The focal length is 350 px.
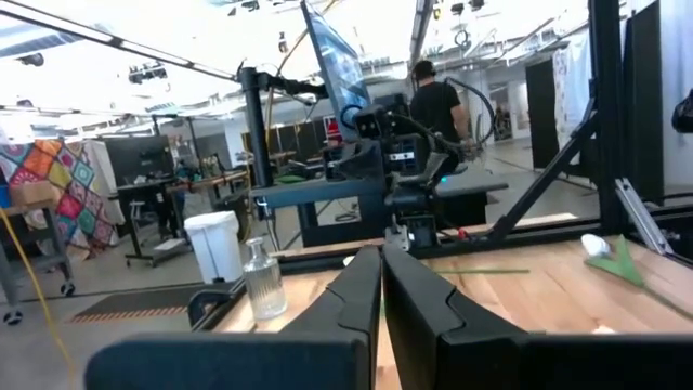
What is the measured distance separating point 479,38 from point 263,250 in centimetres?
518.3

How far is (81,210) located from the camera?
465.4cm

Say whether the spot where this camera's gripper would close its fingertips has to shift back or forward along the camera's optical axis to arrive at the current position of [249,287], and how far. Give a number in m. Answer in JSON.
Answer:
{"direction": "forward", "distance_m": 0.466}

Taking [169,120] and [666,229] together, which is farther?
[169,120]

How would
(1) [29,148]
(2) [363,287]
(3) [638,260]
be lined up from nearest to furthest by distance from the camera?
(2) [363,287] < (3) [638,260] < (1) [29,148]

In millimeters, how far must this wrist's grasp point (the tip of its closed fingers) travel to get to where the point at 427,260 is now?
615

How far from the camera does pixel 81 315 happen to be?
2924mm

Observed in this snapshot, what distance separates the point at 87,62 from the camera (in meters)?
4.709

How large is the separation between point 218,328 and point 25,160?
5202mm

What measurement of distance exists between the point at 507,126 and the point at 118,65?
5674 millimetres

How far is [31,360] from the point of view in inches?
91.17

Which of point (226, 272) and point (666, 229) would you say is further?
point (226, 272)

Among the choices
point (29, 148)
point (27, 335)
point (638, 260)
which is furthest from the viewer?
point (29, 148)

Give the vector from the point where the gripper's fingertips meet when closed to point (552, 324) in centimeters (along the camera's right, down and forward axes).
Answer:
(23.9, 13.6, 31.7)

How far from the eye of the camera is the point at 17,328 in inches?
112.96

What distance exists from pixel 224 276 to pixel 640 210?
312.3 centimetres

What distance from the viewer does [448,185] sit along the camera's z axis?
1078 mm

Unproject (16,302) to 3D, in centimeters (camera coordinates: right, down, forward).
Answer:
(-298.4, 93.8, 311.4)

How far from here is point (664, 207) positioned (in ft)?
2.118

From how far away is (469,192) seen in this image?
1006mm

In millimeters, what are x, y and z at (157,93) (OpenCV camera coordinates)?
(-2788, -1515, 5049)

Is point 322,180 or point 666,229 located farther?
point 322,180

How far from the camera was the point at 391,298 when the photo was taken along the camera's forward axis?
9.0 centimetres

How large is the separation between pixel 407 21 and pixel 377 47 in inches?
19.94

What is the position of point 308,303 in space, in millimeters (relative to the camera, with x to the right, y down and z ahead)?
(-71, 180, 597)

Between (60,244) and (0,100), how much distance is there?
8.147 ft

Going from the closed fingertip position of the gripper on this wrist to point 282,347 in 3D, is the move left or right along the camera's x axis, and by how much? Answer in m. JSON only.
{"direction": "left", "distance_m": 0.017}
